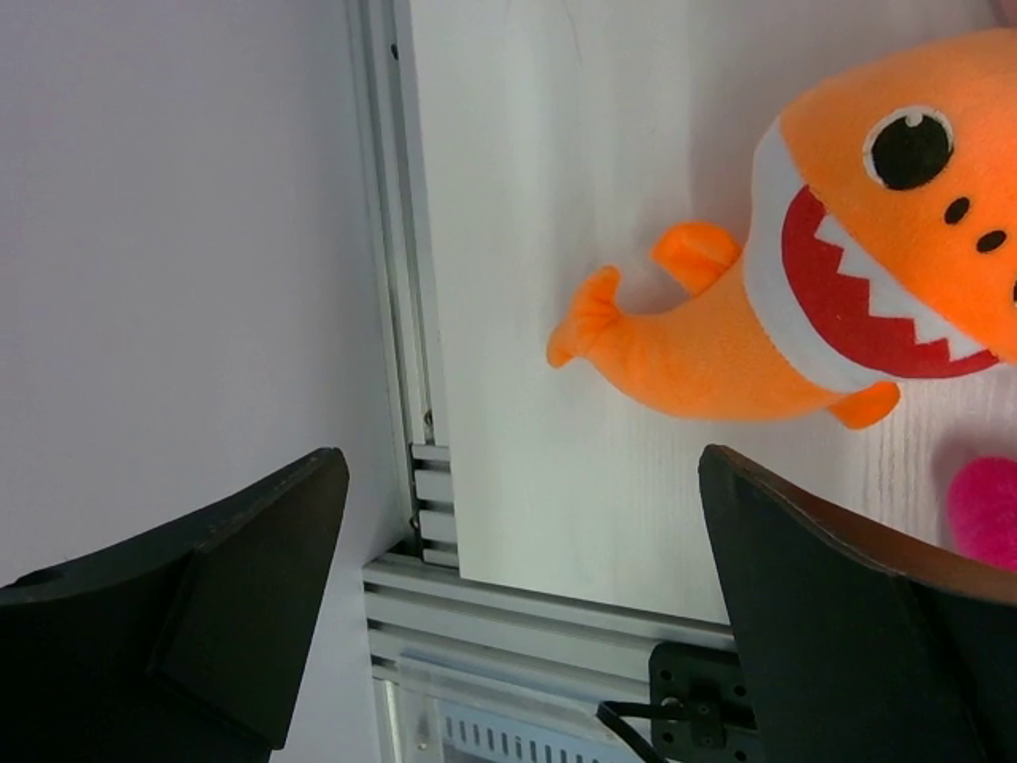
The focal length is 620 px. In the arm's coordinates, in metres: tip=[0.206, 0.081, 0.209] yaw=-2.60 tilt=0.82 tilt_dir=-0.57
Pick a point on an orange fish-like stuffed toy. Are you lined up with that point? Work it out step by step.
Orange fish-like stuffed toy: at (870, 278)
Spot straight below the gripper: (664, 377)
Offset right in the picture ≈ 0.076 m
Offset up in the picture ≈ 0.043 m
Picture right, in the arm's axes = (cos(yaw), sin(yaw)) = (cos(-2.60), sin(-2.60)) = (-0.857, -0.516)
Picture up, in the arm's axes = (-sin(yaw), cos(yaw)) = (0.516, -0.857)
Move = offset right × picture right + offset up × picture up = 0.076 × (-0.857, -0.516) + 0.043 × (0.516, -0.857) = (-0.043, -0.076) m
Target = tip + move = (0.206, 0.081) + (-0.043, -0.076) = (0.163, 0.005) m
Distance to move = √((-0.043)² + (-0.076)²) = 0.087 m
Lined up (within 0.02 m)? 0.087 ≥ 0.02, so no
